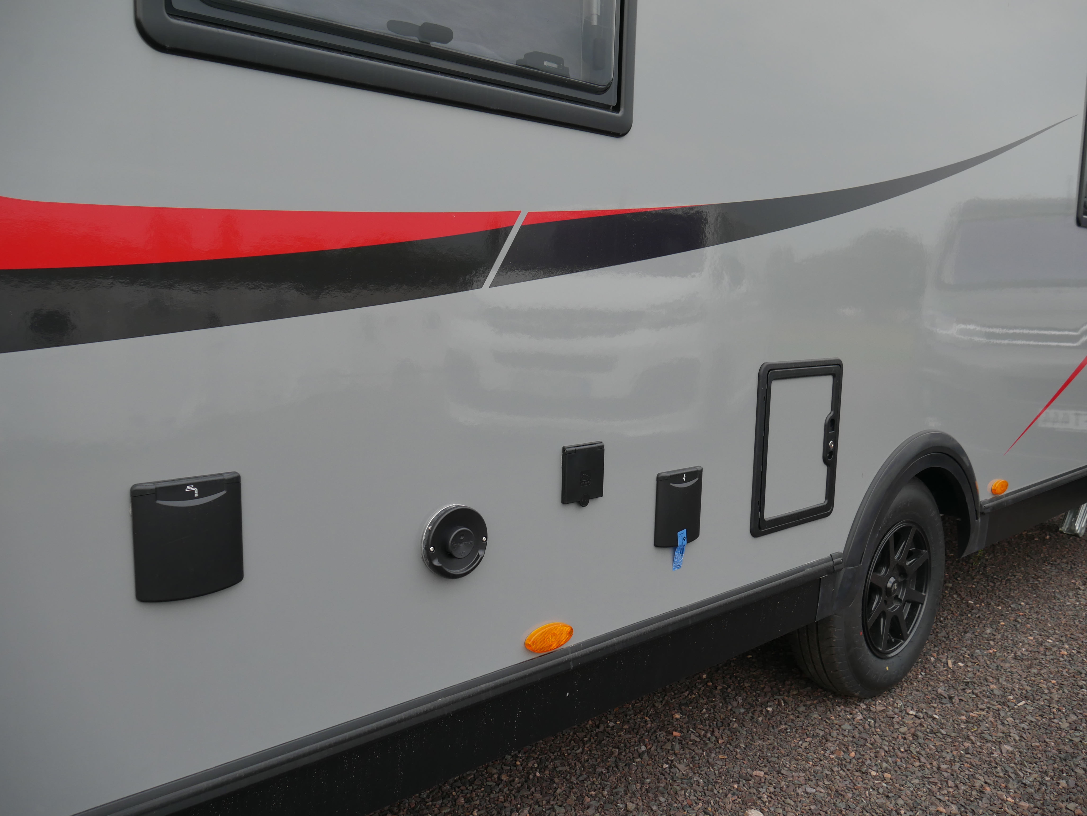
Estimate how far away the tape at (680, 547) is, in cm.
169.1
